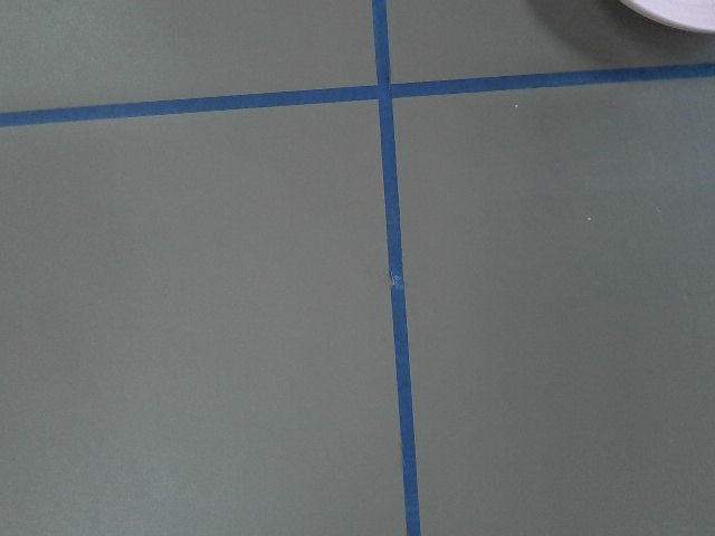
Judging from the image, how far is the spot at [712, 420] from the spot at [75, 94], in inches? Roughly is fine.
roughly 20 inches

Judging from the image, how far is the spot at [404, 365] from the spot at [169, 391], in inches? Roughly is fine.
roughly 7 inches

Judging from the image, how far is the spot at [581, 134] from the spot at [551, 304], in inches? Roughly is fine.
roughly 5 inches

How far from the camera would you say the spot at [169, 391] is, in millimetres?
That's 379 millimetres.

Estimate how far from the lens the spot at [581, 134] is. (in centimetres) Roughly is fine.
The camera is 37 centimetres from the spot at [581, 134].

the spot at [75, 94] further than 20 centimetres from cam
yes

